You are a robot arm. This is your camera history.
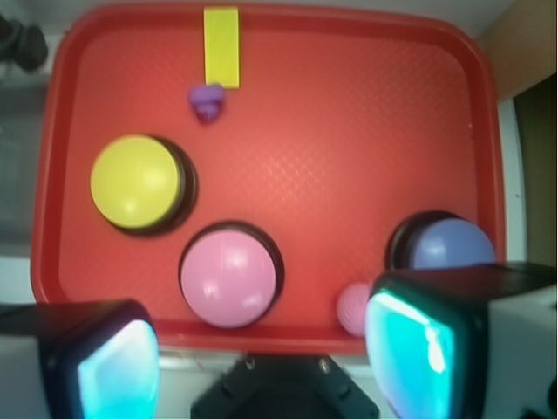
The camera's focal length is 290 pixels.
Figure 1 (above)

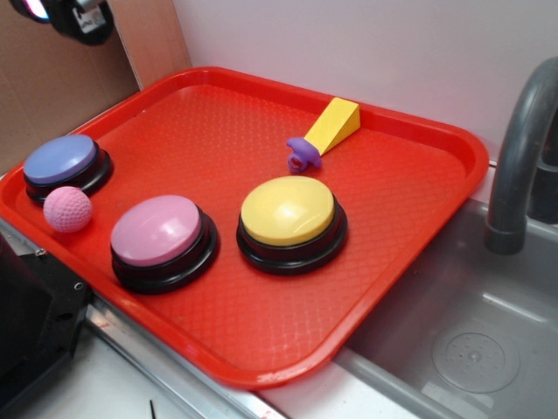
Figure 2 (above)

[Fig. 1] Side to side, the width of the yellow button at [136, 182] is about 2.7 inches.
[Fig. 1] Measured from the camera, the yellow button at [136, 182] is 8.2 inches away.
